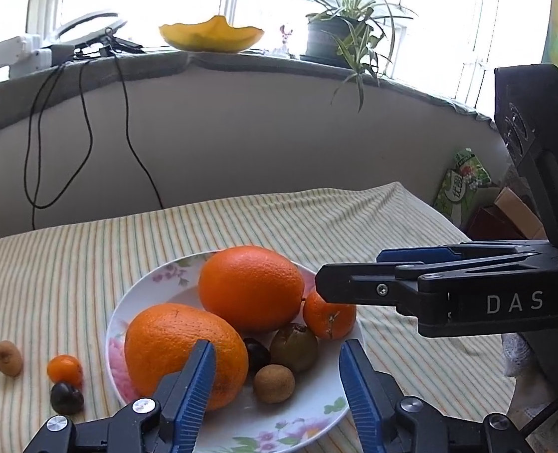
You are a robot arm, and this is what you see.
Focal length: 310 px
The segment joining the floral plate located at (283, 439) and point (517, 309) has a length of 13 centimeters.
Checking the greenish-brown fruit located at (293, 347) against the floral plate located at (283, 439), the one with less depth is the floral plate.
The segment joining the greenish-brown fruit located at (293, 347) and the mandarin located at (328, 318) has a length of 3 centimeters.
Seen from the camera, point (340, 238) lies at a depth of 36 centimeters.
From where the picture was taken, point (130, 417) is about 6 centimeters away.
